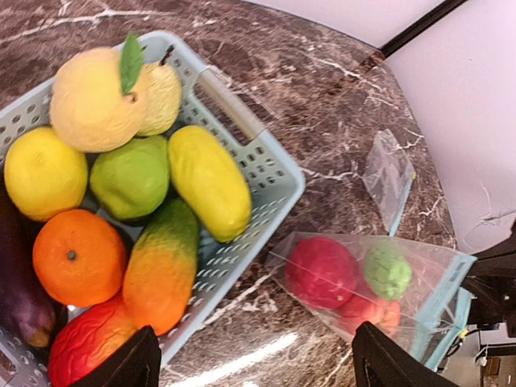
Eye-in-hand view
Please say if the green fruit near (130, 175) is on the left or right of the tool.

left

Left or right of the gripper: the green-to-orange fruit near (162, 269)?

left

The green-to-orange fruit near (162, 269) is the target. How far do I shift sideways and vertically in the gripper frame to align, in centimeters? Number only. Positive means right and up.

[-6.1, -2.7]

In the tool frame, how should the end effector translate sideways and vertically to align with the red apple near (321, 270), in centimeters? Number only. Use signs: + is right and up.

[6.0, -7.1]

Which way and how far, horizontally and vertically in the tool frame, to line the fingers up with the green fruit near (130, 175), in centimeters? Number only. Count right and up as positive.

[-9.3, 2.2]

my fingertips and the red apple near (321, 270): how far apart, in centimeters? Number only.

15.7

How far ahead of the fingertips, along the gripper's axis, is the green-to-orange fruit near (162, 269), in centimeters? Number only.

7.3

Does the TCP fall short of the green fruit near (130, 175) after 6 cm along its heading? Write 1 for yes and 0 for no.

1

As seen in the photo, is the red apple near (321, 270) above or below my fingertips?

above

